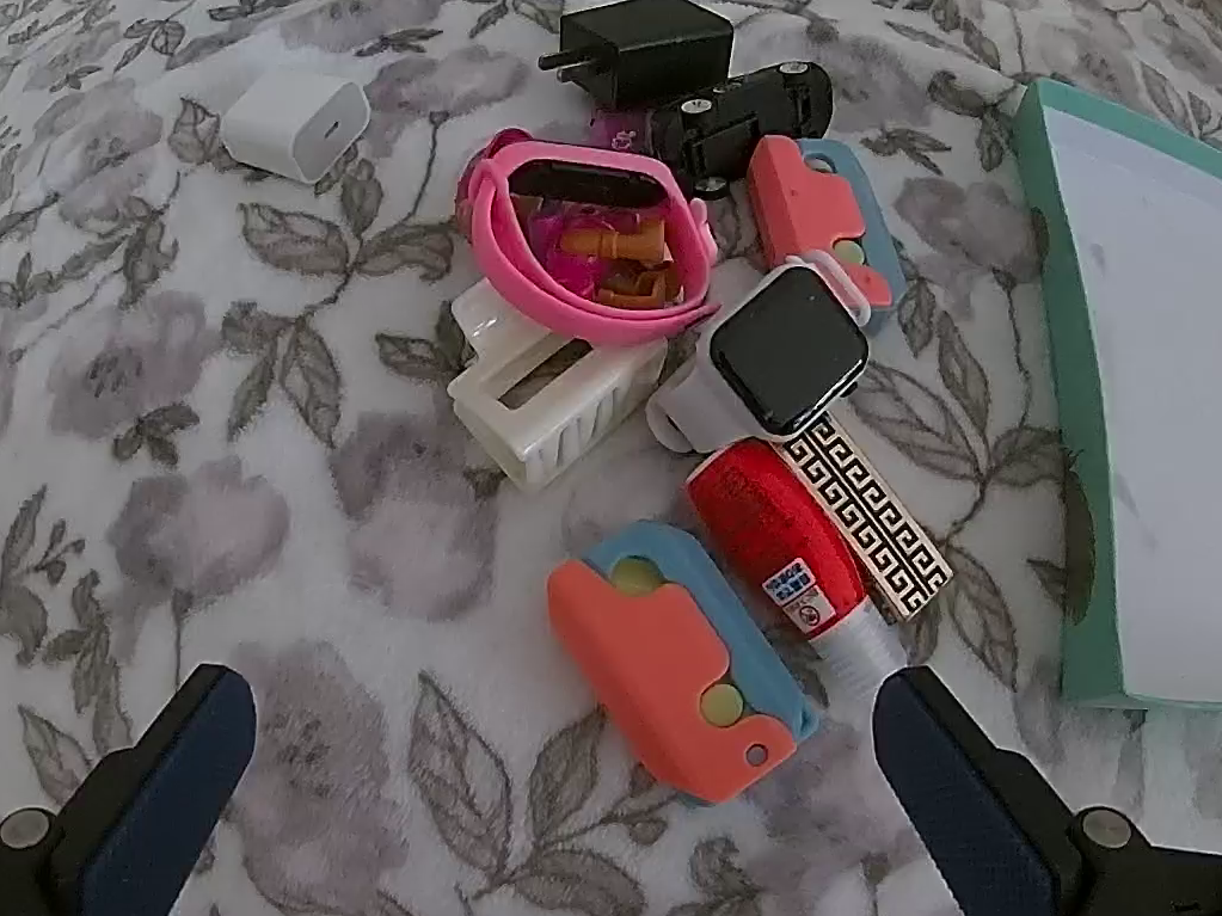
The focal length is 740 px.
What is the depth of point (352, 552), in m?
0.20
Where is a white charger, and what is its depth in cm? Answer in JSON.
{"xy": [294, 123], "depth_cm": 22.7}
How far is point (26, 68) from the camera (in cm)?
31.6
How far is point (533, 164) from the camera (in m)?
0.17
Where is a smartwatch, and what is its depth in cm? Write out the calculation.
Location: (765, 372)
Edge pixels: (718, 317), (811, 423)
Apparent span = √((811 - 718)² + (423 - 317)²) = 141 px
Real span ≈ 3.3 cm
Distance = focal length · real span / apparent span = 740 · 3.3 / 141 = 17.3 cm
